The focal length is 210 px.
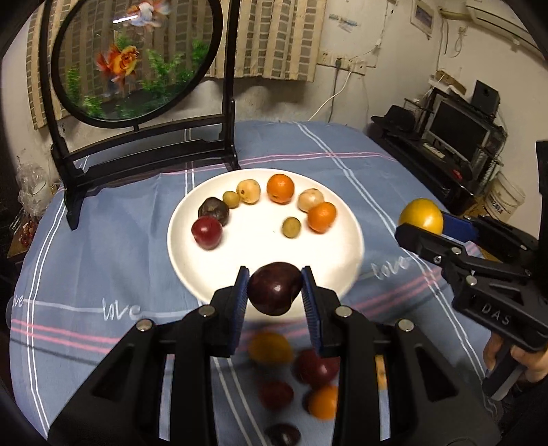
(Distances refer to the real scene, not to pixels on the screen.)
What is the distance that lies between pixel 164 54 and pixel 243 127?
0.318 m

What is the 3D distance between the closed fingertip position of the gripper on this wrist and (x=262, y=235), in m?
0.160

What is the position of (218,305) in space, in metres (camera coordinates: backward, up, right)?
(-0.081, -0.037, -0.023)

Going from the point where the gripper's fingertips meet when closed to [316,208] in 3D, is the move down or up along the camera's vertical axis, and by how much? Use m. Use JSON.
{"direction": "up", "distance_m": 0.047}

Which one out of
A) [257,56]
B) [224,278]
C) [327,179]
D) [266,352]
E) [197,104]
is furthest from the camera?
[197,104]

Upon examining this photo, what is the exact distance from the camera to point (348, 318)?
6.9 centimetres

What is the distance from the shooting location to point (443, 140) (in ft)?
3.312

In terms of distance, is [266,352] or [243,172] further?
[243,172]

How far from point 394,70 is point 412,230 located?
1.443 metres

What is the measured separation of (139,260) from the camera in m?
0.235

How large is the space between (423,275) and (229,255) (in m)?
0.290

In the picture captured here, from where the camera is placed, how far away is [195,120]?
325 millimetres

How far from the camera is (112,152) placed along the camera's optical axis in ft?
1.335

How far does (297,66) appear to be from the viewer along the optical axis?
75.6 centimetres

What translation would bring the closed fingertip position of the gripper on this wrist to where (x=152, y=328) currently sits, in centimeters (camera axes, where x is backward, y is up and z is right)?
(7.1, -0.6, -4.4)

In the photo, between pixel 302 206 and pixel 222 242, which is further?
pixel 302 206

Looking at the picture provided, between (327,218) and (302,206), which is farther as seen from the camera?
(302,206)

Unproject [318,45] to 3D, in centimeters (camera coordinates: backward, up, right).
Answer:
(-67.6, 74.6, 19.3)

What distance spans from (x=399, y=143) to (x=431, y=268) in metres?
1.047

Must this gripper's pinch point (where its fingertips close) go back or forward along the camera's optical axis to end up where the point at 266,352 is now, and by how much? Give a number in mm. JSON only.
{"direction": "forward", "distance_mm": 29}

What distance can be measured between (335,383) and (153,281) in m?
0.233

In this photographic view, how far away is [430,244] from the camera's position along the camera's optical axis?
104 millimetres

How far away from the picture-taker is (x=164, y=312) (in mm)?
199

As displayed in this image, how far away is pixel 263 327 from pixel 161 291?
127 millimetres

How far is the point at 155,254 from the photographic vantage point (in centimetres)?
24.3

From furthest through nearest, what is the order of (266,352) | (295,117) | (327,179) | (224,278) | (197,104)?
(295,117), (197,104), (327,179), (224,278), (266,352)

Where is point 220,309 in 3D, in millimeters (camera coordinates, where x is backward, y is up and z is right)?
(-79, -38, -22)
